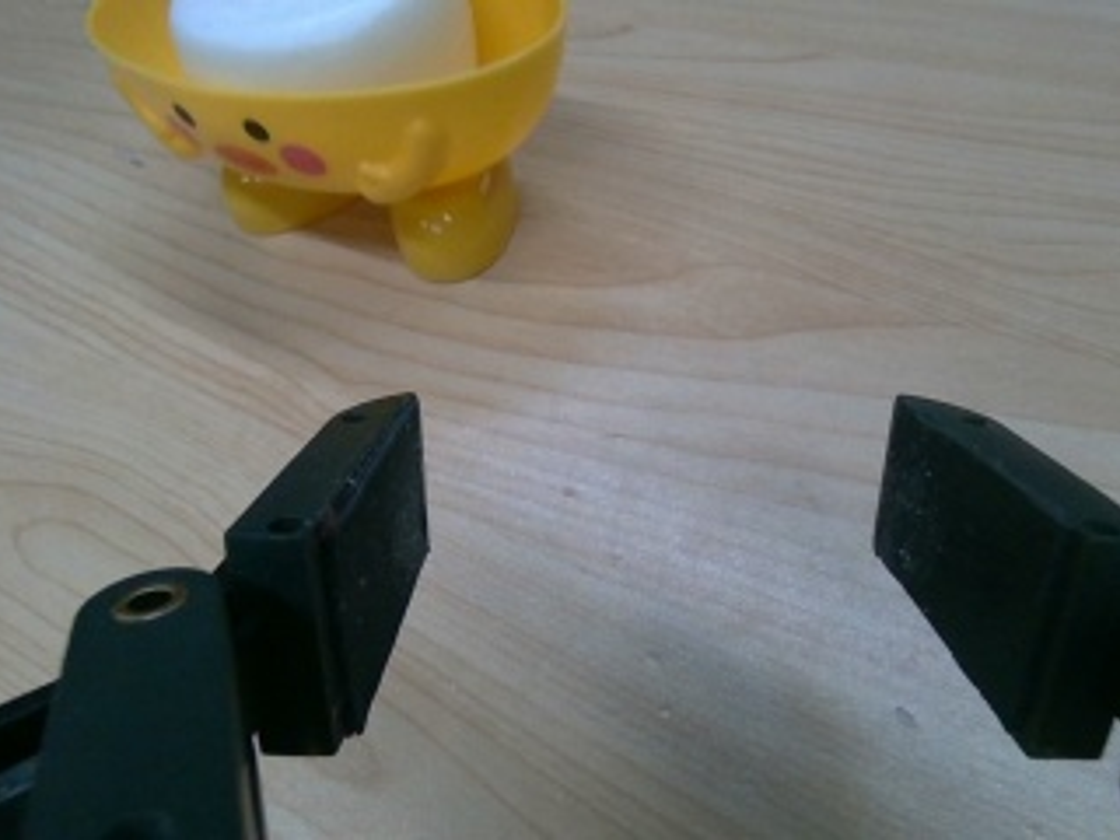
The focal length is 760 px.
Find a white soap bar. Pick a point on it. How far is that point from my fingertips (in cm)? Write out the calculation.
Where the fingertips would meet: pixel (650, 464), depth ≈ 11.2 cm
White soap bar: pixel (260, 43), depth ≈ 15.3 cm
Forward = object depth − fingertip depth = 15.3 − 11.2 = 4.1 cm
Right of the fingertips ≈ -7.5 cm
Down from the fingertips ≈ -8.2 cm
Straight-line distance = √(forward² + right² + down²) = √(4.1² + (-7.5)² + (-8.2)²) = 11.8 cm
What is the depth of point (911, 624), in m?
0.131
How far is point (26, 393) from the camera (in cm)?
19.0
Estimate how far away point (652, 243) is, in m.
0.194
